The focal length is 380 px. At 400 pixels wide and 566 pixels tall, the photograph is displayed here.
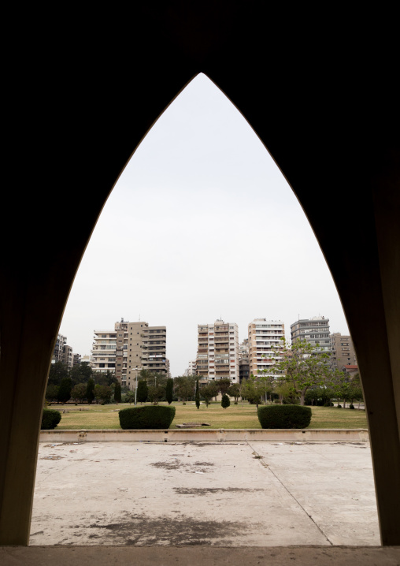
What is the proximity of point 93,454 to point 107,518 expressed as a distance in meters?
8.07

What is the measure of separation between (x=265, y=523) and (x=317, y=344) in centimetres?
2141

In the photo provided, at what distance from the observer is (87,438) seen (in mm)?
18047

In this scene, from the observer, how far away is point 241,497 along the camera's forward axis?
26.8ft

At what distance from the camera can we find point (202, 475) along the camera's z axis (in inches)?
411

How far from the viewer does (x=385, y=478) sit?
4984 millimetres

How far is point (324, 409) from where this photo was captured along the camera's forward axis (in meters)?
37.2

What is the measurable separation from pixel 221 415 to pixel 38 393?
25.3 metres

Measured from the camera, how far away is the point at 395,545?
461 cm

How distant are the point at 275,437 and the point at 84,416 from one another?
17.5 meters

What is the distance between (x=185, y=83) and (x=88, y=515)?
7.65 m

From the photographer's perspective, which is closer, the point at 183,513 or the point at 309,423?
the point at 183,513

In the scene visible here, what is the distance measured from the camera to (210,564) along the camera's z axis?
3.83 meters

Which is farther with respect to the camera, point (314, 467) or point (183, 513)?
point (314, 467)

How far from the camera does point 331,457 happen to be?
43.4 feet

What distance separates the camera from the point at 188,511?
730 cm

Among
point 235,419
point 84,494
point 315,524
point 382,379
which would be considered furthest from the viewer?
point 235,419

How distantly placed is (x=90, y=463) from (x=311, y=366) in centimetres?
1719

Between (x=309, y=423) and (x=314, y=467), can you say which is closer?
(x=314, y=467)

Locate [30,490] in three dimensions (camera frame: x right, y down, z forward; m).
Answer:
(-2.33, 2.85, 5.16)

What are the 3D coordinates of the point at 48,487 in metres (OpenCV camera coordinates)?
(-3.74, 5.05, 9.27)

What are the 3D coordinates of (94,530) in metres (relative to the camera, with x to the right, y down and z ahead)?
(-1.75, 4.11, 6.25)

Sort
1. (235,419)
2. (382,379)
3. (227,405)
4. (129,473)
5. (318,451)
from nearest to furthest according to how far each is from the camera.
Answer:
(382,379), (129,473), (318,451), (235,419), (227,405)
